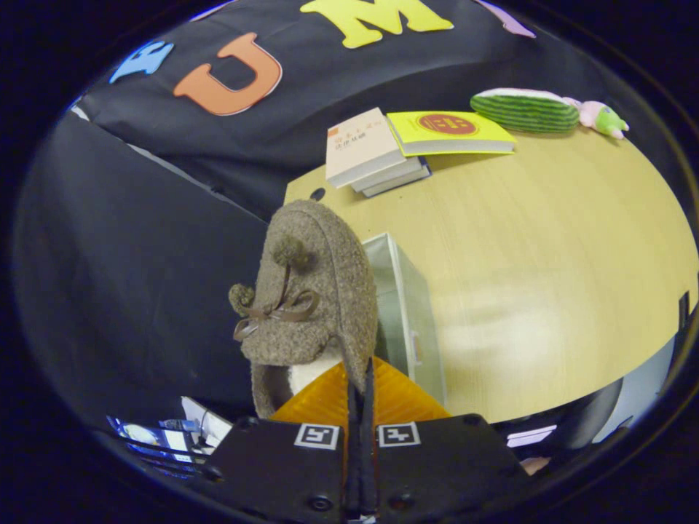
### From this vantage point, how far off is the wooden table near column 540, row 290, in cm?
roughly 28 cm

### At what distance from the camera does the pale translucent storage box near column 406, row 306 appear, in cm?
roughly 23 cm

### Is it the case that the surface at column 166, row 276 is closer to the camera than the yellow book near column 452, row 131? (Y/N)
N

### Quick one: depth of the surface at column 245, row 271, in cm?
roughly 95 cm

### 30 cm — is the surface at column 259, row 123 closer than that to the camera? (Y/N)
N

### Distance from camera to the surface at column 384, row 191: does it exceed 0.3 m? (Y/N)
Y

